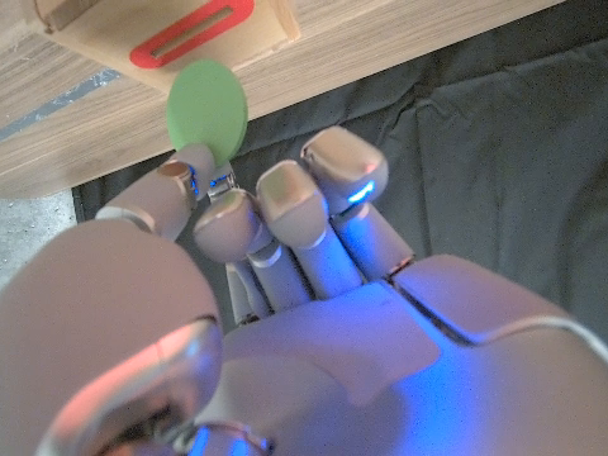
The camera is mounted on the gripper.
distance from camera to pixel (x=484, y=57)? [centimeters] Answer in JSON.
Answer: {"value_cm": 46.7}
distance from camera to pixel (x=498, y=175)? [centimeters] Answer in JSON.
Answer: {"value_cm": 49.0}
distance from camera to pixel (x=527, y=107)? [centimeters] Answer in JSON.
Answer: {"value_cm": 47.2}
distance from camera to pixel (x=554, y=275)? [centimeters] Answer in JSON.
Answer: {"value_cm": 50.3}
distance from camera to pixel (x=552, y=123)? [centimeters] Answer in JSON.
Answer: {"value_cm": 47.2}
